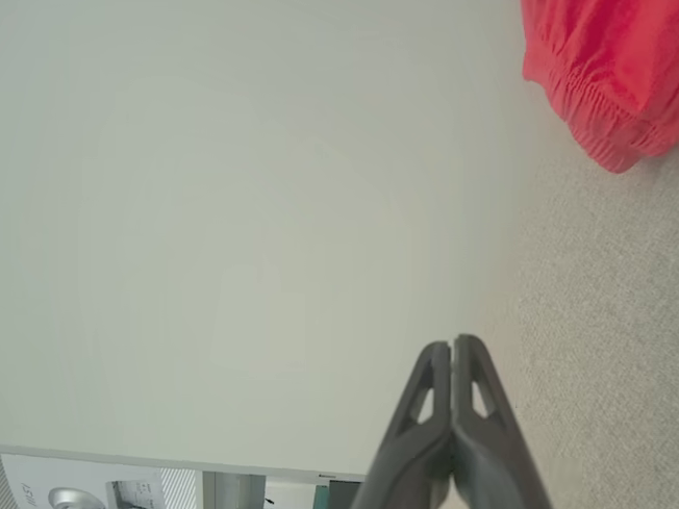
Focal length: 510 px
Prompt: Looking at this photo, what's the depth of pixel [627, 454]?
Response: Pixel [627, 454] appears at a camera distance of 8.0 inches.

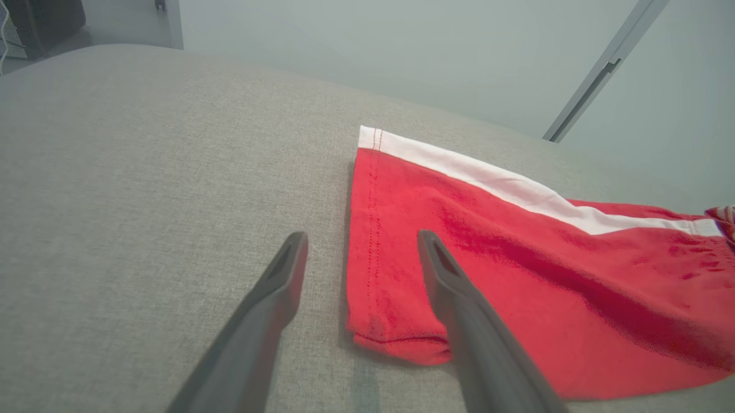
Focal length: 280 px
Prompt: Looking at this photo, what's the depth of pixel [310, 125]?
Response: Pixel [310, 125] appears at a camera distance of 10.7 inches.

